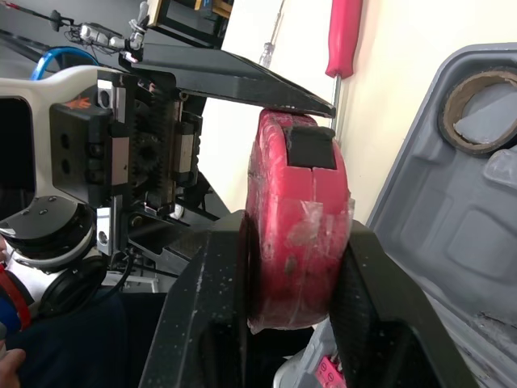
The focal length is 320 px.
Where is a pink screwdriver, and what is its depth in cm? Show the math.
Position in the image: (345, 16)
Edges: (329, 52), (354, 55)
Size in the image = √((354 - 329)² + (55 - 52)²) = 25 px
Physical size ≈ 2.0 cm
Depth = focal length × physical size / size in the image = 320 × 2.0 / 25 = 25.6 cm
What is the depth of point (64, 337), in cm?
56.9
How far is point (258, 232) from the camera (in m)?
0.072
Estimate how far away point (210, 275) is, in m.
0.060
